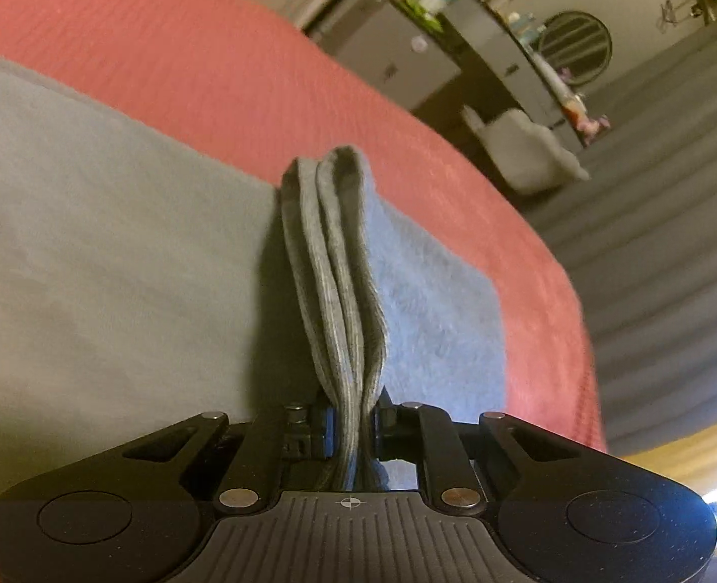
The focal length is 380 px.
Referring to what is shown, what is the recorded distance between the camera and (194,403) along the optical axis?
152mm

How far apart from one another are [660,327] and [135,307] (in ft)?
5.67

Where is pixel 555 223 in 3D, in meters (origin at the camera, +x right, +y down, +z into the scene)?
(1.024, -0.355, 1.746)

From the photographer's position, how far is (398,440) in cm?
10.2

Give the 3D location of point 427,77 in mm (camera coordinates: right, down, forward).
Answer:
(301, -915, 1414)

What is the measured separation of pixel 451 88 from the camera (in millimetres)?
1482

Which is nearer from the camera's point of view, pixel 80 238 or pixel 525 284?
pixel 80 238

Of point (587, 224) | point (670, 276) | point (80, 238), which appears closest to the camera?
point (80, 238)

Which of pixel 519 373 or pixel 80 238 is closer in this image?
pixel 80 238

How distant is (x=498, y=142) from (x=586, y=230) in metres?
0.62

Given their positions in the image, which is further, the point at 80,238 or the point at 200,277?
the point at 200,277

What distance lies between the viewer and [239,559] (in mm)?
46

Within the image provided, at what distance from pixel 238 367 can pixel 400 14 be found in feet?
4.96

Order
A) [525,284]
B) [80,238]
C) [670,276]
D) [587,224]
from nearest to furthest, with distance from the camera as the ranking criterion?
1. [80,238]
2. [525,284]
3. [670,276]
4. [587,224]

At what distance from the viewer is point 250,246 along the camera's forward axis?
203mm

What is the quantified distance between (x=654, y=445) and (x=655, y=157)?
1368 millimetres

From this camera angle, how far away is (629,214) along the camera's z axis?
144.1 cm

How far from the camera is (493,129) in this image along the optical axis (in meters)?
1.50

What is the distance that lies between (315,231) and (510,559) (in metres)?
0.15

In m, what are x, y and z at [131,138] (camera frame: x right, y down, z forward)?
(-0.130, -0.089, 0.175)

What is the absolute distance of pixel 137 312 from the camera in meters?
0.15

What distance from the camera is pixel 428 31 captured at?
1.25 meters

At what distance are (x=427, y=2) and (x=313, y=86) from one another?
5.106 feet
